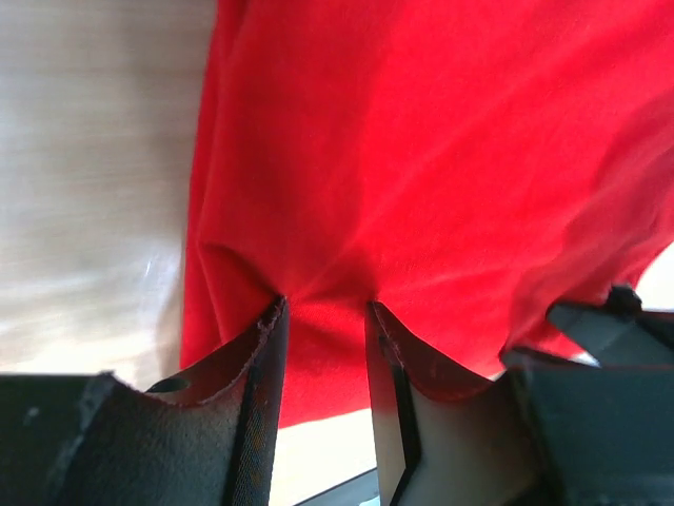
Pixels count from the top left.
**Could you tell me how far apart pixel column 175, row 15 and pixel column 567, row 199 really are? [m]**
0.164 m

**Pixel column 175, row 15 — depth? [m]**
0.080 m

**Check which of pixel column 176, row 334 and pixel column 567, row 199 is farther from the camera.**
pixel column 567, row 199

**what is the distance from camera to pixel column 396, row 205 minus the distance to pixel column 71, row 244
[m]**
0.035 m

